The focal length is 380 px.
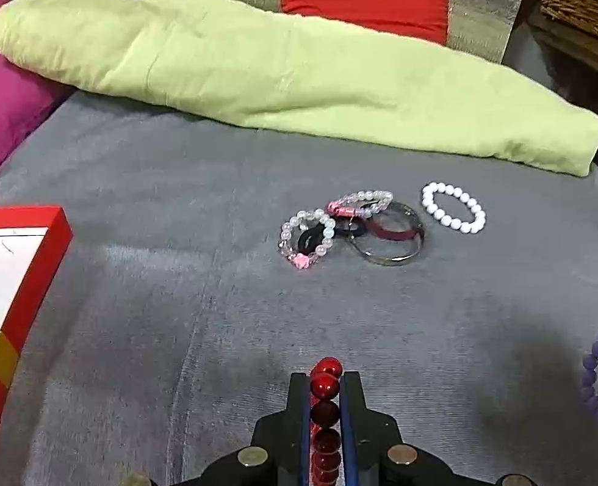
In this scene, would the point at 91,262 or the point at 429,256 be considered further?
the point at 429,256

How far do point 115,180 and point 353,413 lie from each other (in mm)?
323

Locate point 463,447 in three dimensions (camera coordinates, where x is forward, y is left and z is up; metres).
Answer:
(0.170, -0.091, -0.111)

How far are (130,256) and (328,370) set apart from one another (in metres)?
0.195

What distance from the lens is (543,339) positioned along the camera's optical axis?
0.749ft

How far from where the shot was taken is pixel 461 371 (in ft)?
0.676

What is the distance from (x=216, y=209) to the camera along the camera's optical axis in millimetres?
304

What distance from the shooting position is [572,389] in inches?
7.72

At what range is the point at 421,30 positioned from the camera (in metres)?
0.745

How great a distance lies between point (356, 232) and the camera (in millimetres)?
288

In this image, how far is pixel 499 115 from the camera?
0.420 m

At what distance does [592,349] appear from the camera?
14.1 centimetres

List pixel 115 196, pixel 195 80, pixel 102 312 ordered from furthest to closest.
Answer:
1. pixel 195 80
2. pixel 115 196
3. pixel 102 312

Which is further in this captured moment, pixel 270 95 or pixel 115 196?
pixel 270 95

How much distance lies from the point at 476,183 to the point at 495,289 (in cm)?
16.3

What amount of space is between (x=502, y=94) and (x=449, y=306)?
358mm

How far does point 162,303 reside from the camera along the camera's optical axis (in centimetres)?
23.0

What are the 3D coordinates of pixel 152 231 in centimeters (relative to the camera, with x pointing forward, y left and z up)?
(27.9, 11.4, 1.1)

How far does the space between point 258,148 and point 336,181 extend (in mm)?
95

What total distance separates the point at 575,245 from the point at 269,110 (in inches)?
14.56

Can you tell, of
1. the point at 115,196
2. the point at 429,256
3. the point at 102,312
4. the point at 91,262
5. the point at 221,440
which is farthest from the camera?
the point at 115,196

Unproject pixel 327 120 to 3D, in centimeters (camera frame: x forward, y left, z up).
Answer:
(41.6, -3.1, 14.1)
